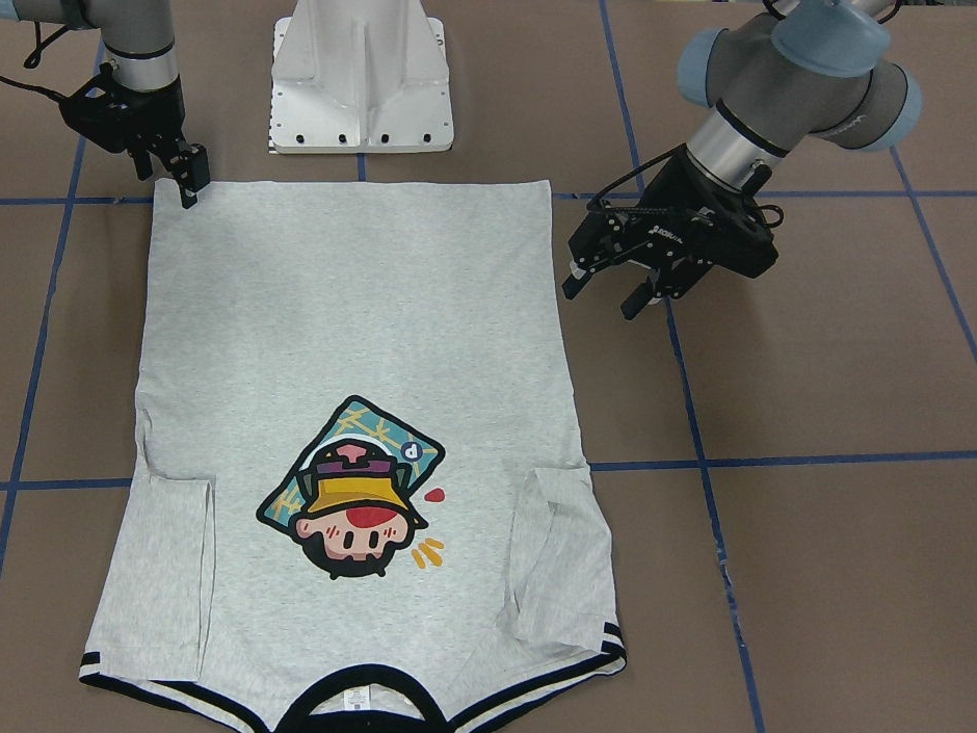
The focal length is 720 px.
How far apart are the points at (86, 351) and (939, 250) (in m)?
1.159
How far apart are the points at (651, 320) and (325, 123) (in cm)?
53.5
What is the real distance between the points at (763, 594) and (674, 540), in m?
0.109
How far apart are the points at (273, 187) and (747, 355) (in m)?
0.672
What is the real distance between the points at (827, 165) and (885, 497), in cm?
51.0
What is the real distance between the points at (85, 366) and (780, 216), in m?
0.953
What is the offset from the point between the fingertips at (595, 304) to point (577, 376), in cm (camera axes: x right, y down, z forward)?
1.4, 7.6, 14.6
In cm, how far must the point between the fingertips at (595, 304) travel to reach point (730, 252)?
18.0
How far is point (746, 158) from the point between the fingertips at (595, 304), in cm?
20.8
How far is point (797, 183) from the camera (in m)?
1.056
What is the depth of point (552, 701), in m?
0.739
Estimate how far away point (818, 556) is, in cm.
81.6
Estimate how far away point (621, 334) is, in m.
0.927
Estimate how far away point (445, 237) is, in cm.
97.3
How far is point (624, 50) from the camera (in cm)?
113.8
